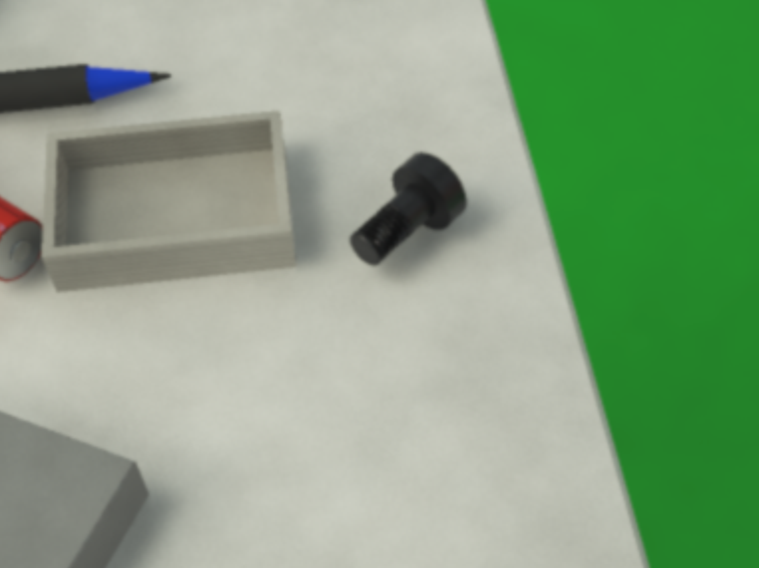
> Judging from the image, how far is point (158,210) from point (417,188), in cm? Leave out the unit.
8.0
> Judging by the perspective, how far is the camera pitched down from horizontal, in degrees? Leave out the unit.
52
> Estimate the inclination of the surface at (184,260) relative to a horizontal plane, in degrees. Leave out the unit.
90
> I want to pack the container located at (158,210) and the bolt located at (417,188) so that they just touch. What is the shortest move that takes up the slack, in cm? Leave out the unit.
1.7
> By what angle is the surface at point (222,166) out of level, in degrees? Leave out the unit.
1
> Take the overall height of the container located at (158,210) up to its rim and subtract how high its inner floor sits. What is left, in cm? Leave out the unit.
1.4
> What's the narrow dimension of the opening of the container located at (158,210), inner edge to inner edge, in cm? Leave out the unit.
4.2
